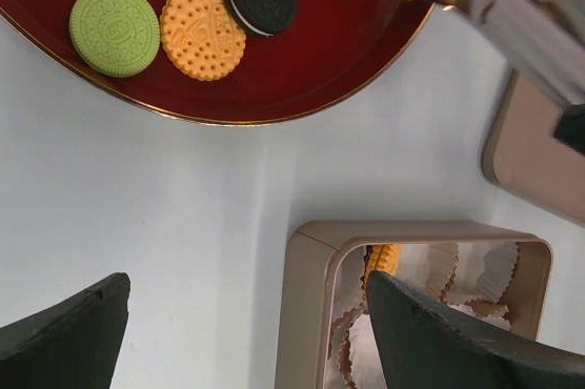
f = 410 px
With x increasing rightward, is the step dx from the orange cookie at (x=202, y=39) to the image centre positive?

yes

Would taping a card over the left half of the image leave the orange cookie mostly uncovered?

no

